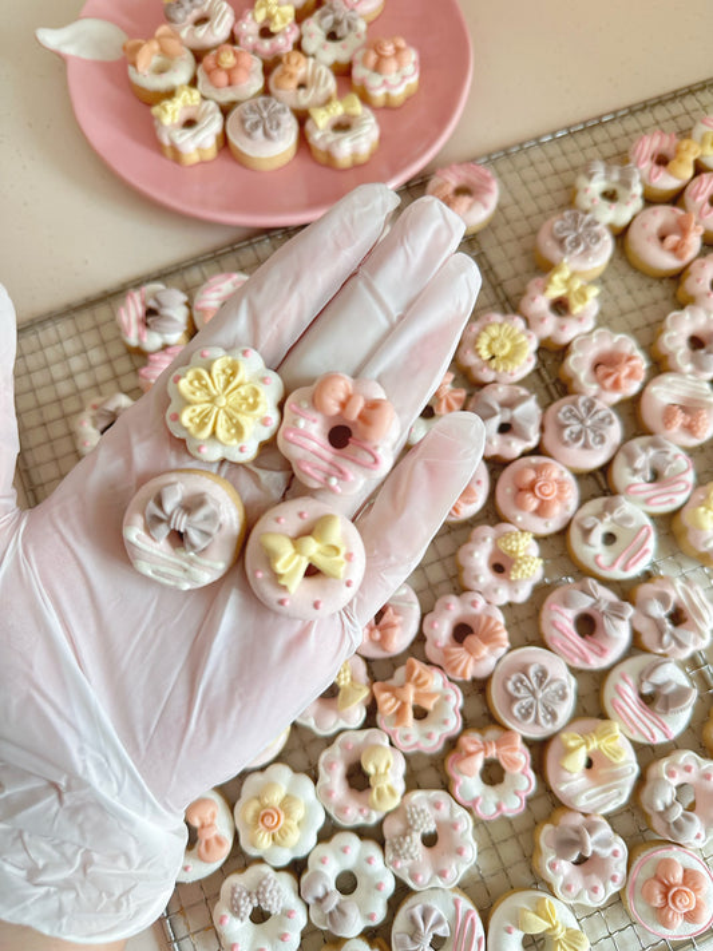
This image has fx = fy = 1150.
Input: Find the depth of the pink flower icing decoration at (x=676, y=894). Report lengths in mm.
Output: 311
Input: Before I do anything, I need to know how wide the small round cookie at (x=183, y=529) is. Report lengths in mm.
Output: 30
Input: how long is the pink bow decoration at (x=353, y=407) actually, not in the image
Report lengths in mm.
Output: 21
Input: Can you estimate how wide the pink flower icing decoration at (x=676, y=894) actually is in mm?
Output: 19
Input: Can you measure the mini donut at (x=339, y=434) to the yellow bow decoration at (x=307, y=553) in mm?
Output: 40
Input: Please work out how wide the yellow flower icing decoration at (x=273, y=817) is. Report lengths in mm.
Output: 17
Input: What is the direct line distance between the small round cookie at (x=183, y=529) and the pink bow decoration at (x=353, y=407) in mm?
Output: 51
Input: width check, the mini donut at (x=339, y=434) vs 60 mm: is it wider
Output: no
